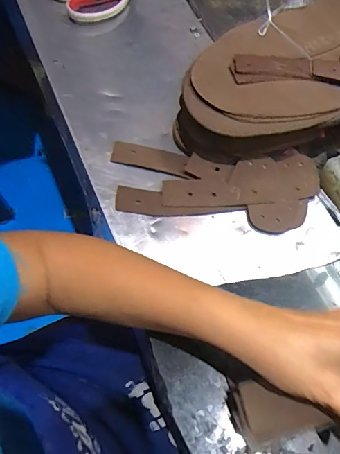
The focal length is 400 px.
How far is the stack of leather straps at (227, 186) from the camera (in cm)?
46.5
